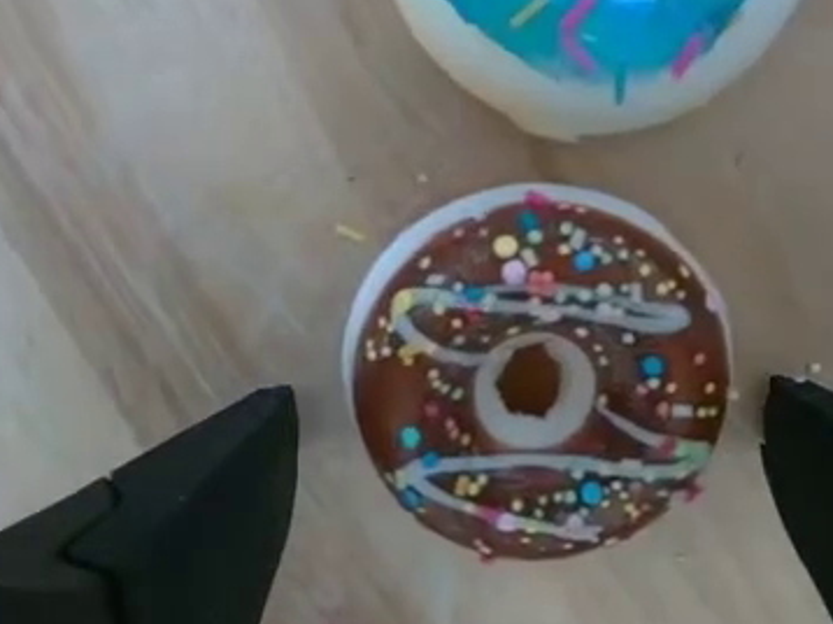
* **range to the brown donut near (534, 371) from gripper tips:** 0.017 m
